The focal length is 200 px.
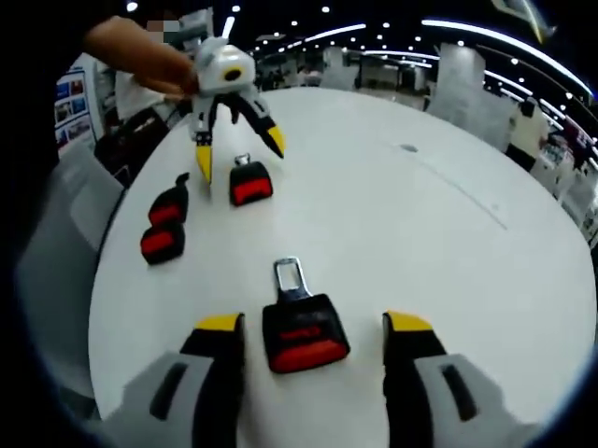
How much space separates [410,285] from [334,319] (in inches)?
3.23

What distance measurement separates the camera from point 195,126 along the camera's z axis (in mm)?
205

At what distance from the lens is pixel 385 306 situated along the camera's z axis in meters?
0.134

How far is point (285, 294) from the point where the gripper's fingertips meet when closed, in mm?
25

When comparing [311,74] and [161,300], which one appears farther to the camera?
[311,74]

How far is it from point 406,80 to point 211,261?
6324 millimetres

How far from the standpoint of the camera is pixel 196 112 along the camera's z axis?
20.2 cm

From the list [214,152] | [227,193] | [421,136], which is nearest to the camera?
[227,193]

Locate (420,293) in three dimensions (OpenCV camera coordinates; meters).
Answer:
(0.096, 0.055, 0.138)

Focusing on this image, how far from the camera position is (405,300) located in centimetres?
13.6

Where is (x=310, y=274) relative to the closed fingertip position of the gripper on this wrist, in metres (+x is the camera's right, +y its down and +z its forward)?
(0.000, -0.023, 0.035)

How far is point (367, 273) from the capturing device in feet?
0.514

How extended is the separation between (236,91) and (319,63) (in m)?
6.368

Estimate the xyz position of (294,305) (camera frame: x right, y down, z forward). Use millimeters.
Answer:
(-7, 47, 114)

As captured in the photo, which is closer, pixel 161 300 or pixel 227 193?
pixel 161 300

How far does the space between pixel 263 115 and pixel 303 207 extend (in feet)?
0.479

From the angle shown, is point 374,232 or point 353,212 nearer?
point 374,232

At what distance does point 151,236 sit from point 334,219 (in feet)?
0.646

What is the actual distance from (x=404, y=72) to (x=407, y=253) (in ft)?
20.659

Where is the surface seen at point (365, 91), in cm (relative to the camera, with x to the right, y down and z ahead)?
(171.6, -396.5, 447.0)

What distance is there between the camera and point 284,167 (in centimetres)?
29.4

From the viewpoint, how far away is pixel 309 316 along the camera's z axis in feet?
0.350

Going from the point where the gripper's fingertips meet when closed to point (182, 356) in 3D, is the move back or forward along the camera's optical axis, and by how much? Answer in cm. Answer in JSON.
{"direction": "back", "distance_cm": 6.9}

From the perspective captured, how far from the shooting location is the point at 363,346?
11.4 cm

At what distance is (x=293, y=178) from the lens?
0.268 m

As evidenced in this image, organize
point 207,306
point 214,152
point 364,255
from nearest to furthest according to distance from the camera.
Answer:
point 207,306
point 364,255
point 214,152

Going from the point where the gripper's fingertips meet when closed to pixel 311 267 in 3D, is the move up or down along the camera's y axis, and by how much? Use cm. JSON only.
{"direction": "up", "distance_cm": 2.9}
